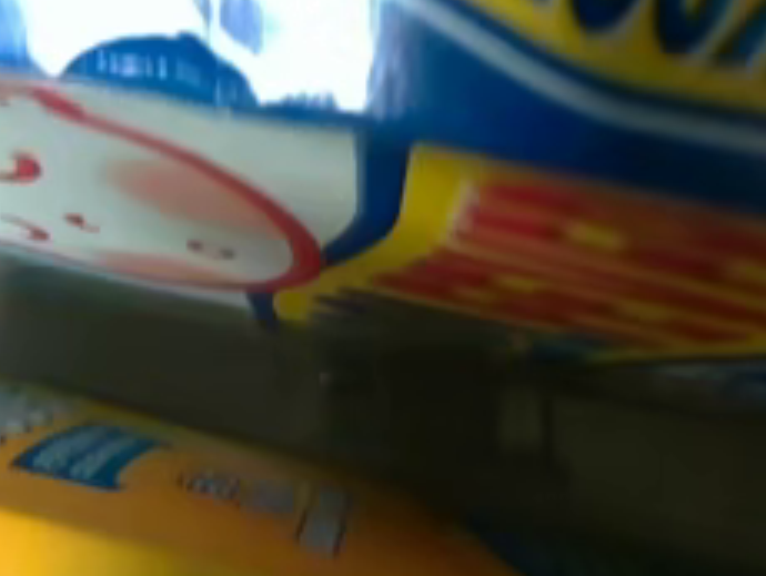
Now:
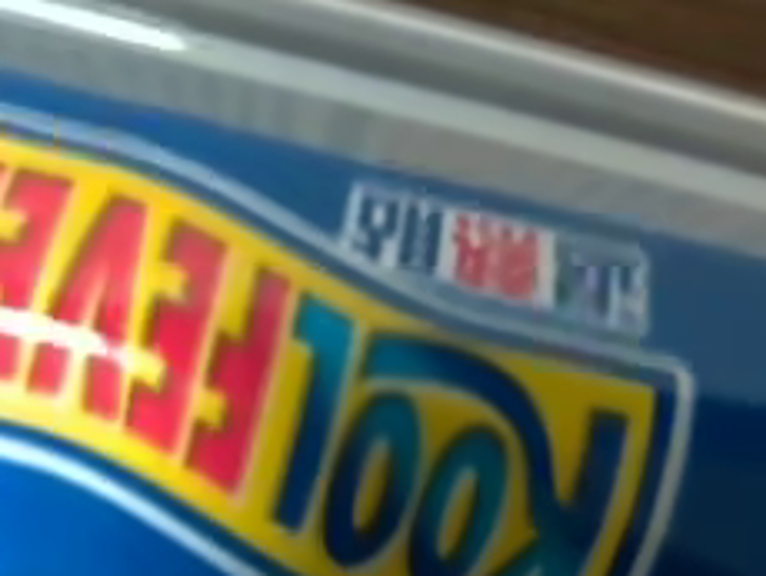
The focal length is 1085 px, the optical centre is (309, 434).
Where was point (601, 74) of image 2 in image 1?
out of view
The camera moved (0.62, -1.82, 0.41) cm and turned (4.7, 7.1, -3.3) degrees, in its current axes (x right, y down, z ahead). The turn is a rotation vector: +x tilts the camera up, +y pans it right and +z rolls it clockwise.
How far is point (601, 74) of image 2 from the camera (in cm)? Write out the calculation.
Same point in image 1: out of view, so can't triangulate
Estimated depth ≈ 15.0 cm
